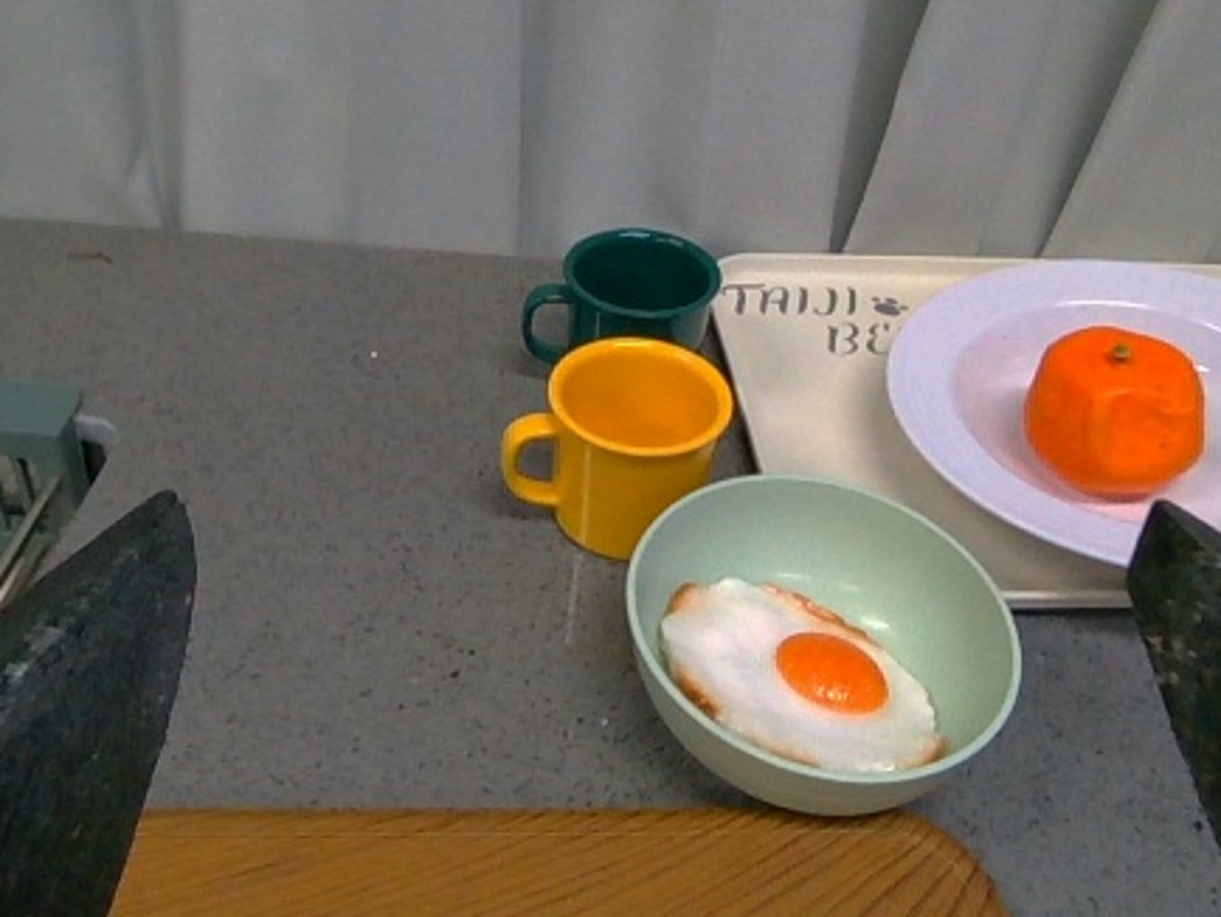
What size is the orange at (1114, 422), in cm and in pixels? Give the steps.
Real size ≈ 7.8 cm
Edge pixels: (1114, 327), (1114, 496)
Apparent size = 496 - 327 = 169 px
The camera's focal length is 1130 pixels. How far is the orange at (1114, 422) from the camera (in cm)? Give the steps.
Depth = focal length · real size / apparent size = 1130 · 7.8 / 169 = 52.2 cm
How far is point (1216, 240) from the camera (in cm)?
67.7
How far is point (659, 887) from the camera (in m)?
0.344
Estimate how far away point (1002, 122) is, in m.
0.629
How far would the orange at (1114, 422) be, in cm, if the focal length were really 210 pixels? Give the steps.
Depth = focal length · real size / apparent size = 210 · 7.8 / 169 = 9.7 cm
